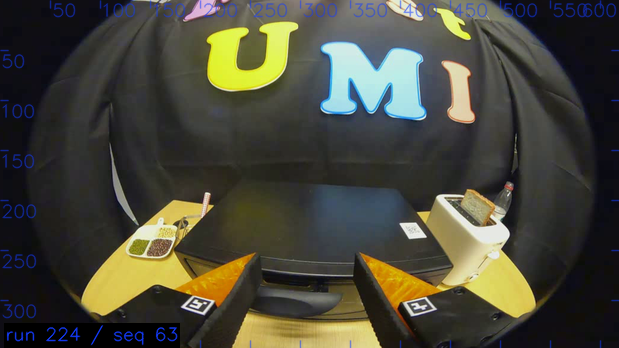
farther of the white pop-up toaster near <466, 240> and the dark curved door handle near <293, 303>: white pop-up toaster
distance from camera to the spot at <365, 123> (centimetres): 53.8
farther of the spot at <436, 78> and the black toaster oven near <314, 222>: spot at <436, 78>
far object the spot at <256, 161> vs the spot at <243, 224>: spot at <256, 161>
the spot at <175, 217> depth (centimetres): 45.5
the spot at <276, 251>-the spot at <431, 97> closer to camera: spot at <276, 251>
